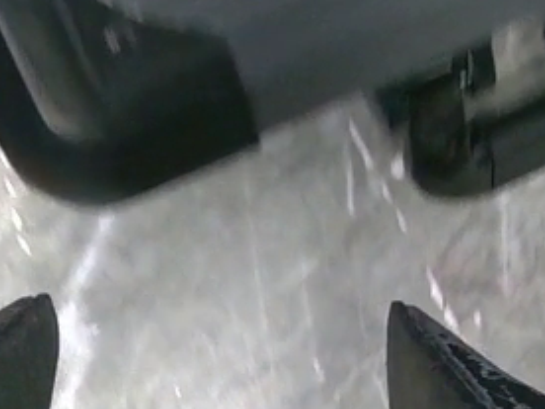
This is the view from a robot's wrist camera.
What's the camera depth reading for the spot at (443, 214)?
29.1 cm
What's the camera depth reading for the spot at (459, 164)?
26.4 cm
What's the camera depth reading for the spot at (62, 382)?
27.7 cm
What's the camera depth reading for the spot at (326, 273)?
28.7 cm
